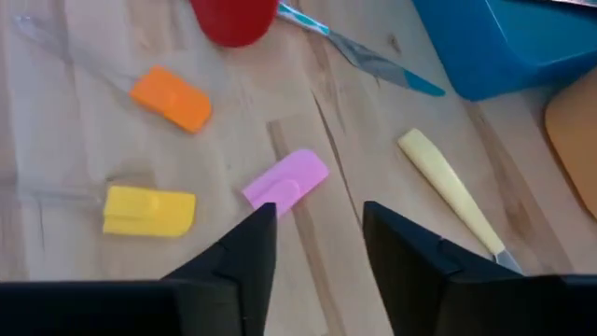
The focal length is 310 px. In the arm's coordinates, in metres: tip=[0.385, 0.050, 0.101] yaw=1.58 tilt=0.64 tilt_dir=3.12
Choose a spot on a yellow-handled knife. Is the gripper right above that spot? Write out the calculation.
Yellow-handled knife: pixel (449, 188)
Going straight down, the gripper lands at: (308, 235)
Error right in the image ~ 0.103 m
Error up in the image ~ 0.034 m
Image right, in the arm's axes = (cos(yaw), sin(yaw)) = (cos(1.58), sin(1.58)) = (-0.009, 1.000)
Image up, in the arm's axes = (-sin(yaw), cos(yaw)) = (-1.000, -0.009)
Move = error right * image right + error up * image up = 0.103 * (-0.009, 1.000) + 0.034 * (-1.000, -0.009) = (-0.035, 0.103) m
Target = tip + move = (0.385, 0.050) + (-0.035, 0.103) = (0.350, 0.153) m
Length of the move = sqrt((-0.035)**2 + 0.103**2) = 0.109 m
Lined up (within 0.02 m)? 0.109 >= 0.02, so no
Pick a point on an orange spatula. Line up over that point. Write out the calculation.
Orange spatula: pixel (171, 97)
Going straight down, the gripper lands at: (308, 235)
Error right in the image ~ -0.104 m
Error up in the image ~ 0.099 m
Image right, in the arm's axes = (cos(yaw), sin(yaw)) = (cos(1.58), sin(1.58)) = (-0.009, 1.000)
Image up, in the arm's axes = (-sin(yaw), cos(yaw)) = (-1.000, -0.009)
Move = error right * image right + error up * image up = -0.104 * (-0.009, 1.000) + 0.099 * (-1.000, -0.009) = (-0.098, -0.105) m
Target = tip + move = (0.385, 0.050) + (-0.098, -0.105) = (0.287, -0.055) m
Length of the move = sqrt((-0.098)**2 + (-0.105)**2) = 0.144 m
Lined up already (within 0.02 m)? 0.144 >= 0.02, so no
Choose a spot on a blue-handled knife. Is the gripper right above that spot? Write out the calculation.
Blue-handled knife: pixel (373, 56)
Going straight down, the gripper lands at: (308, 235)
Error right in the image ~ 0.055 m
Error up in the image ~ 0.148 m
Image right, in the arm's axes = (cos(yaw), sin(yaw)) = (cos(1.58), sin(1.58)) = (-0.009, 1.000)
Image up, in the arm's axes = (-sin(yaw), cos(yaw)) = (-1.000, -0.009)
Move = error right * image right + error up * image up = 0.055 * (-0.009, 1.000) + 0.148 * (-1.000, -0.009) = (-0.148, 0.054) m
Target = tip + move = (0.385, 0.050) + (-0.148, 0.054) = (0.237, 0.104) m
Length of the move = sqrt((-0.148)**2 + 0.054**2) = 0.158 m
Lined up (within 0.02 m)? 0.158 >= 0.02, so no
